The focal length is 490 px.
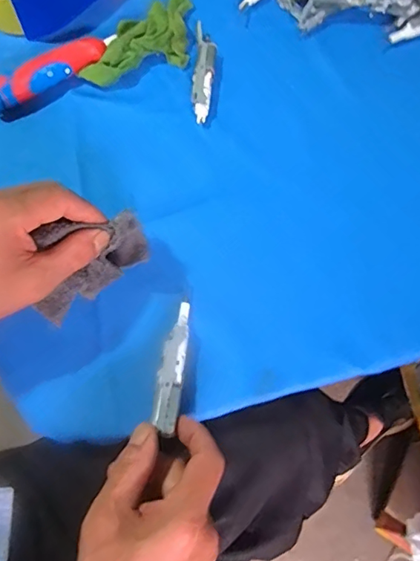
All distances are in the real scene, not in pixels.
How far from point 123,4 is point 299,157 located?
27.0 centimetres

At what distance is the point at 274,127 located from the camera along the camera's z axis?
0.487 metres

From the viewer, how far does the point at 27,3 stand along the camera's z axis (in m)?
0.486

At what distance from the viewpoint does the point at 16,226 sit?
323mm

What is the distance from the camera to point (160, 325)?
405mm

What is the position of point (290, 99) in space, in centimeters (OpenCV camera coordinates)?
(8.2, -18.4, 49.8)

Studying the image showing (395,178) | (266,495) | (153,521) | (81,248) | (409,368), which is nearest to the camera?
(153,521)

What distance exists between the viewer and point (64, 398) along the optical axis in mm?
383

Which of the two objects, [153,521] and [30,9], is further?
[30,9]

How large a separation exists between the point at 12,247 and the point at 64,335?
0.317ft

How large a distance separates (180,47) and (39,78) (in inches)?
5.79

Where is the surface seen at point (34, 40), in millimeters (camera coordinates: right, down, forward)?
(-189, -258, 515)

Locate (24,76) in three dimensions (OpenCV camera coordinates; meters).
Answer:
(-0.179, -0.195, 0.460)

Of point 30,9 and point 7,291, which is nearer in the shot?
point 7,291

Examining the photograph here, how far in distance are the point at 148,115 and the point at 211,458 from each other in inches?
12.91

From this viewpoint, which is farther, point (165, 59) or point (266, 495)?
point (165, 59)

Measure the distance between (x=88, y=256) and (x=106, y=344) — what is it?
0.079 m

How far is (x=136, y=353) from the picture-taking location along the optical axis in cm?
39.6

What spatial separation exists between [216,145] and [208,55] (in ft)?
0.326

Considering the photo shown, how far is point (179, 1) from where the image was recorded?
51.7 centimetres

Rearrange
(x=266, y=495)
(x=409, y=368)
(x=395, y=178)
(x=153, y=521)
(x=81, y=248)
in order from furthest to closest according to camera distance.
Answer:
(x=409, y=368), (x=395, y=178), (x=266, y=495), (x=81, y=248), (x=153, y=521)

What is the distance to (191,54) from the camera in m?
0.501

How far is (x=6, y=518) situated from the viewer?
36.7 centimetres
